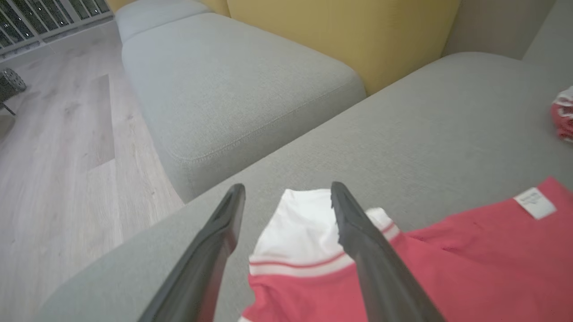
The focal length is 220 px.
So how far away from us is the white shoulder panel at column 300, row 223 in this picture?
about 25.1 centimeters
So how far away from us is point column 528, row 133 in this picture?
about 32.4 centimeters
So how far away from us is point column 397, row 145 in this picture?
about 34.0 centimeters
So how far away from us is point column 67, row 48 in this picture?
about 241.1 centimeters
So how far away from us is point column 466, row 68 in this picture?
about 48.2 centimeters
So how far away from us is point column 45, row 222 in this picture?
about 81.1 centimeters
